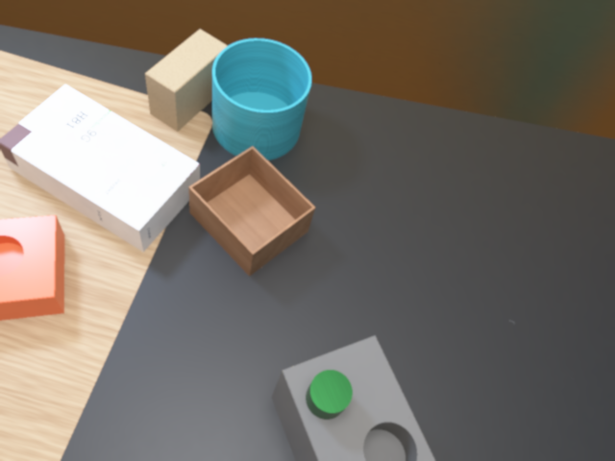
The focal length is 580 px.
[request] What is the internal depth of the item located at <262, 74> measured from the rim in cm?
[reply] 6.0
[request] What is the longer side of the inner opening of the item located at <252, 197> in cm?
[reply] 6.9
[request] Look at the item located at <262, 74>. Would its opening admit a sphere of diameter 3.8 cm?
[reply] Yes
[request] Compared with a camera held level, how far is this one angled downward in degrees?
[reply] 59
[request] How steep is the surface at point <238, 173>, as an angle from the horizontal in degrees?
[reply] 90
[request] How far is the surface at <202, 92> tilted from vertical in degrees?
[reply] 0
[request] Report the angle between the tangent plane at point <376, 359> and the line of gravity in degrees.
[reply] 90
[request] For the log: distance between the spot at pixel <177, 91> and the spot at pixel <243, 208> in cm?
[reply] 10.5
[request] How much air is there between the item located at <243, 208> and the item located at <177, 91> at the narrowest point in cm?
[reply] 6.9
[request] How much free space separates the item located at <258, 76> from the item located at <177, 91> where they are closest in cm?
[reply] 0.7
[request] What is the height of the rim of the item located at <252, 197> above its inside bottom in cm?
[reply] 3.6
